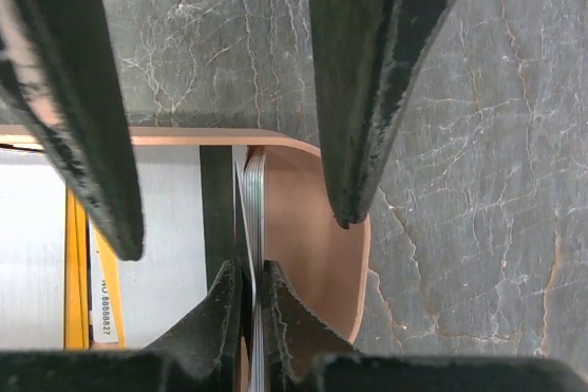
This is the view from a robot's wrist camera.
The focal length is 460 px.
1. how far do I still have to push forward to be even with the thin whitish credit card @ (254,190)
(Unit: millimeters) Roughly is fine. Just the number.
39
2. L/R offset to the thin whitish credit card @ (254,190) from the tips? (Unit: millimeters) Roughly is fine. Just the number. Use signs: + is right.
+3
3. Should the end effector go left or right so it's aligned with the pinkish tray @ (340,264)?
right
